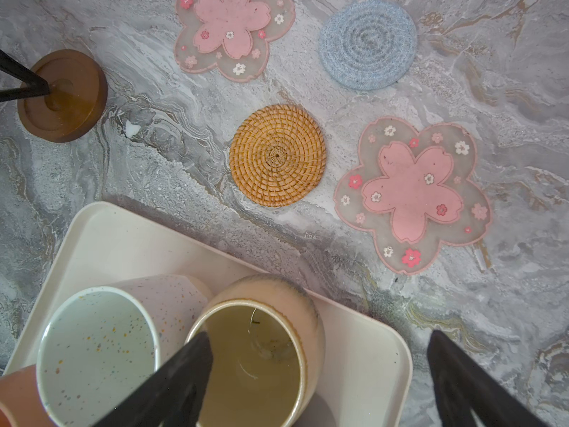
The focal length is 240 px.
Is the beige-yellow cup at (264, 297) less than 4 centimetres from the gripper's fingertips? no
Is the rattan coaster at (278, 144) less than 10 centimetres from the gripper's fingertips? no
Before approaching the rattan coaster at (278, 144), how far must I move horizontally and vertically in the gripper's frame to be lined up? 3.9 centimetres to the left and 2.7 centimetres up
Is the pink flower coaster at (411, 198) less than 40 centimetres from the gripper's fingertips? yes
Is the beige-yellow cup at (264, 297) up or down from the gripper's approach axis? down
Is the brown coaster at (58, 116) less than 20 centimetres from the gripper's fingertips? no
